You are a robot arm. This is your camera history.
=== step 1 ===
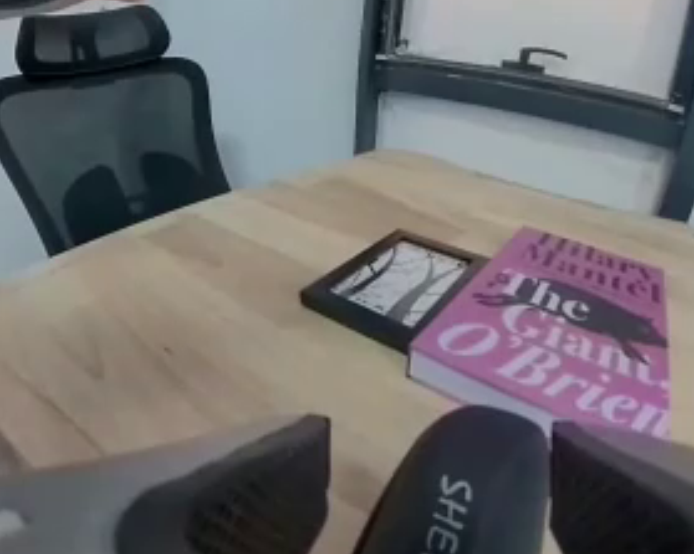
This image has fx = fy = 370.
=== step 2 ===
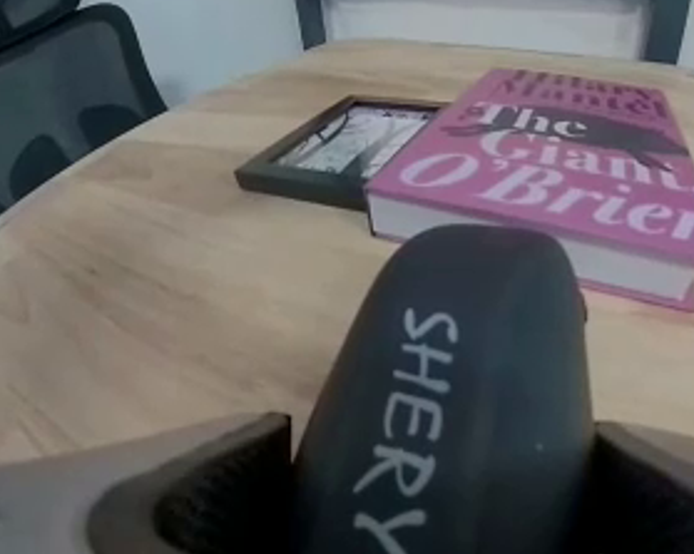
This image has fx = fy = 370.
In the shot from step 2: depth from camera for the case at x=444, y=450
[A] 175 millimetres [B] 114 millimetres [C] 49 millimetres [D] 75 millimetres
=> D
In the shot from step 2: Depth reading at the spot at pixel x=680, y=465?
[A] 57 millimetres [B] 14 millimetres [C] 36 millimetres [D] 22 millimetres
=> A
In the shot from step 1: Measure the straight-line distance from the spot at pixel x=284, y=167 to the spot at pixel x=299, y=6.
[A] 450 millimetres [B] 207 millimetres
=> A
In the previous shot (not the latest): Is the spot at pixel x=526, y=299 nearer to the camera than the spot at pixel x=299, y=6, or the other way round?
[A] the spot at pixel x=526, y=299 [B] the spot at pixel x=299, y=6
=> A
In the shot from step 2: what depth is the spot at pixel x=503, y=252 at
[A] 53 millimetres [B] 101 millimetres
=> B
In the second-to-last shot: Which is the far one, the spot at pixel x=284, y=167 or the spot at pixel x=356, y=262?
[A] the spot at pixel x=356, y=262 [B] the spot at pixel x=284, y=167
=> B
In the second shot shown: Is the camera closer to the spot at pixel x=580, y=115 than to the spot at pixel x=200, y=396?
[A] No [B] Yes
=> A
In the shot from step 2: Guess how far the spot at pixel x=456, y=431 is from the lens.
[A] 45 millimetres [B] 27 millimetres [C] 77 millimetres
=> C
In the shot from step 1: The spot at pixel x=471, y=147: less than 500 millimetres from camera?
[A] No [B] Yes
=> A
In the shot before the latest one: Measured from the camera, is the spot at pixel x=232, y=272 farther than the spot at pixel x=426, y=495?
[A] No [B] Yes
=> B
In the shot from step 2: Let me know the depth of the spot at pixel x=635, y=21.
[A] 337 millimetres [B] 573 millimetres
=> B
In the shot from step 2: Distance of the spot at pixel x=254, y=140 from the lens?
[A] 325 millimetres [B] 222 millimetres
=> A
